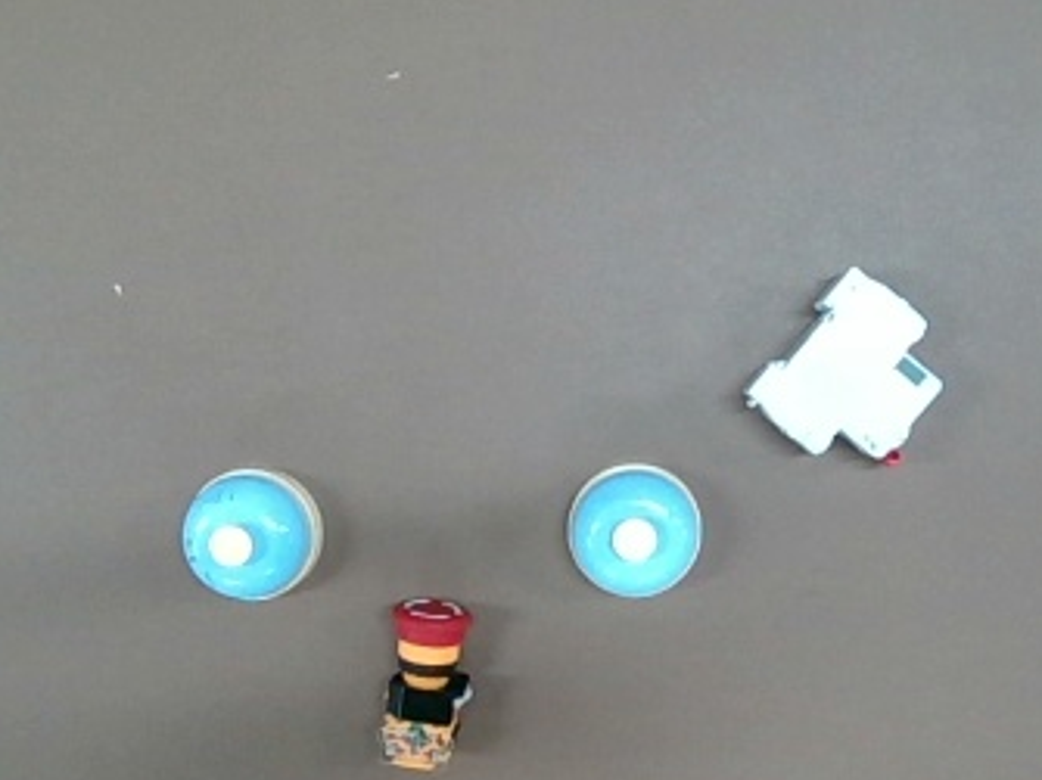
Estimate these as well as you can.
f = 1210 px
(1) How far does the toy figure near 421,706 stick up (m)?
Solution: It's 0.030 m tall.
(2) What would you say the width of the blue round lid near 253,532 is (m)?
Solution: Just about 0.062 m.
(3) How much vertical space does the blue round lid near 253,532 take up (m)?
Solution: Its top is 0.042 m up.
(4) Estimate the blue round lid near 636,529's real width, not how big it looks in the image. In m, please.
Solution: 0.060 m or so.
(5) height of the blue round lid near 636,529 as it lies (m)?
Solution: It stands 0.040 m high.
